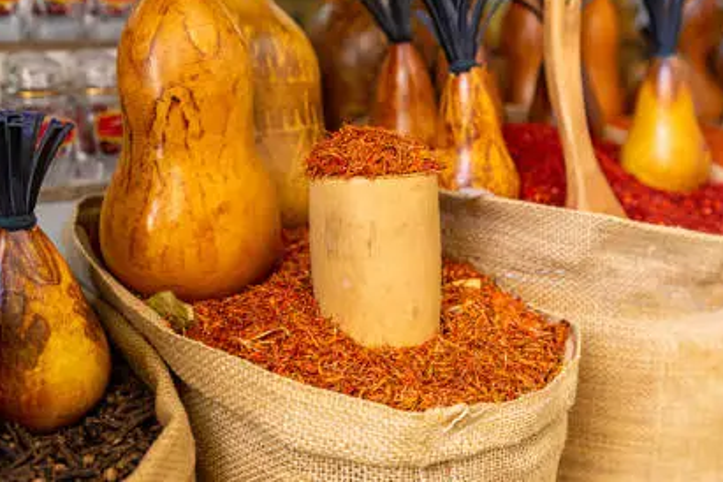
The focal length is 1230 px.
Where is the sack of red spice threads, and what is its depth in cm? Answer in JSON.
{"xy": [630, 190], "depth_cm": 113.5}
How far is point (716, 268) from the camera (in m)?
1.030
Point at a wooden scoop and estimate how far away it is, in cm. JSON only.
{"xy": [572, 97], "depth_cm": 107.1}
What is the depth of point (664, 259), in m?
1.014
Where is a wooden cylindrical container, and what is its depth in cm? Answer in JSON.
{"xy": [377, 255], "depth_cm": 88.8}
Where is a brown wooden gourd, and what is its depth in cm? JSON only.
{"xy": [270, 60], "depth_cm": 104.4}
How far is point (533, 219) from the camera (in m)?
1.012
